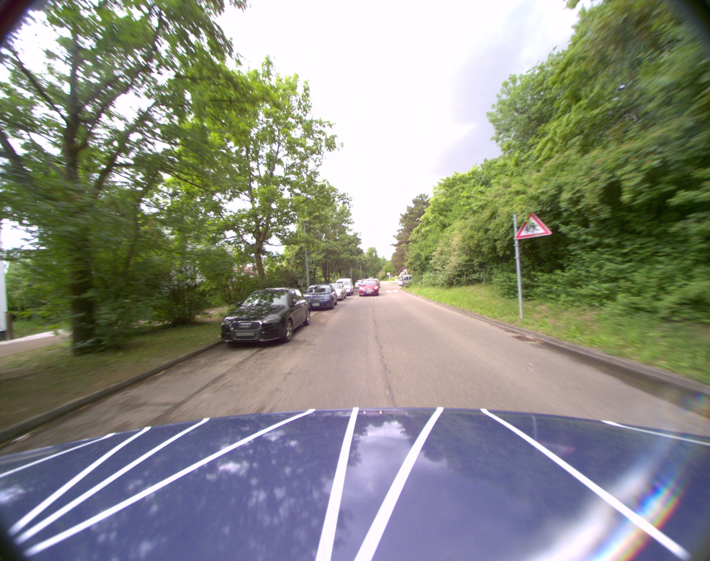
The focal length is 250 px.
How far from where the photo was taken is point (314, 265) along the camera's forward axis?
88.1 ft

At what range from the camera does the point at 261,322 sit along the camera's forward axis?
235 inches

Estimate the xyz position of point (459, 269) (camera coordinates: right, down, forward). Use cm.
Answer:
(654, -87, 1582)

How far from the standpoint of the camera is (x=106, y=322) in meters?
4.52

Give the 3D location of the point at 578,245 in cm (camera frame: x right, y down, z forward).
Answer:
(620, -105, 695)

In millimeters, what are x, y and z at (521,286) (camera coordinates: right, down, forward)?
(5622, 95, 8470)

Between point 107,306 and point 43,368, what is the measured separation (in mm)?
1442

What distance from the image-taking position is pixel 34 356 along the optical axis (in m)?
6.12

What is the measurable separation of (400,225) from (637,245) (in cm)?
4610

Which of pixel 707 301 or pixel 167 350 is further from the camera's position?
pixel 167 350

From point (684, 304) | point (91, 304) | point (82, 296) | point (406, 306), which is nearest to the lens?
point (684, 304)

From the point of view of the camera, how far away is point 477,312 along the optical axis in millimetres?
9767

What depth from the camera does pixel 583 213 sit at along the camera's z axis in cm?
541

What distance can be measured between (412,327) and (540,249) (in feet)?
15.4

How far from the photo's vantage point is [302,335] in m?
7.98

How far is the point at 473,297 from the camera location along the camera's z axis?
40.4 ft

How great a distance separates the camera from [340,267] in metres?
40.2

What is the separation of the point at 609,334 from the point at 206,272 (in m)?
11.3

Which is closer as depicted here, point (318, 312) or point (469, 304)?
point (469, 304)

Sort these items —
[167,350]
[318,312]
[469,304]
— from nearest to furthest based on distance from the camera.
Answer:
[167,350]
[469,304]
[318,312]

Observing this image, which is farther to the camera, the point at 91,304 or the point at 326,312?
the point at 326,312

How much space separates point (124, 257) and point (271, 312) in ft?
10.7

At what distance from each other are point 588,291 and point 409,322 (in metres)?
5.25
